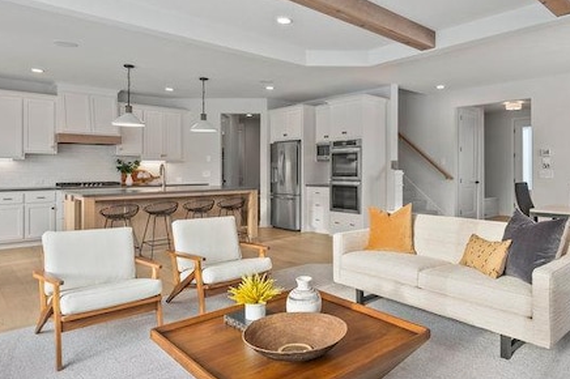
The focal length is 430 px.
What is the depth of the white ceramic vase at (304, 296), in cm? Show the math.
Edges: (303, 275), (303, 312)
Real span ≈ 20.1 cm
Span in pixels = 312 − 275 = 37 px
Distance = focal length × real span / span in pixels = 430 × 20.1 / 37 = 233.6 cm
